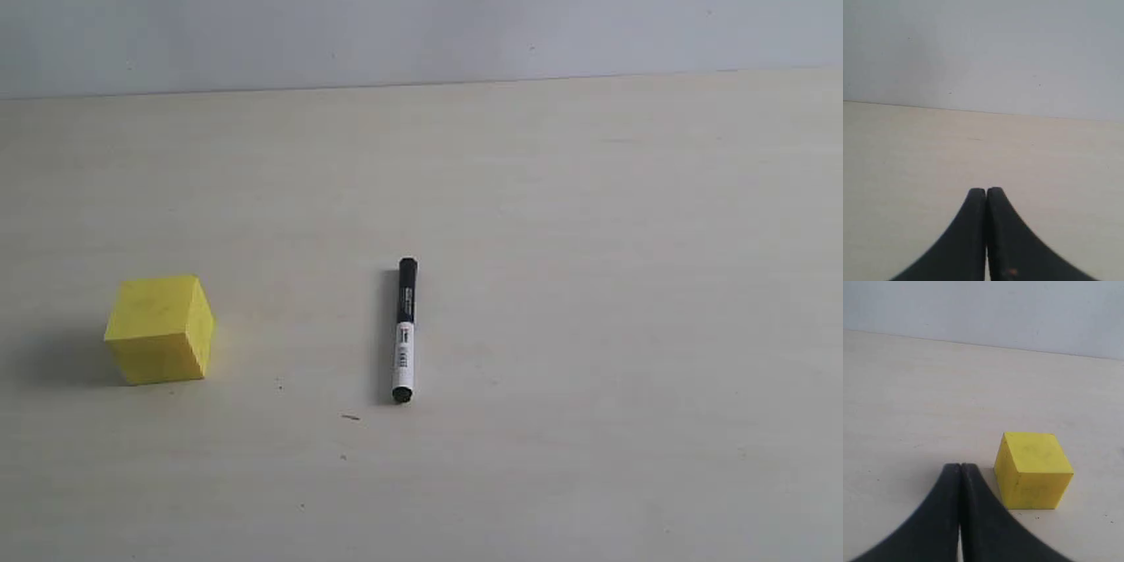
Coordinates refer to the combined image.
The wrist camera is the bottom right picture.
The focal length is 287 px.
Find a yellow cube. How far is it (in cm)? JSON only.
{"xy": [1033, 470], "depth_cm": 27.9}
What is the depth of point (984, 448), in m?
0.38
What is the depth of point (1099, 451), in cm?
40.1
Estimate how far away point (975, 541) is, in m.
0.07
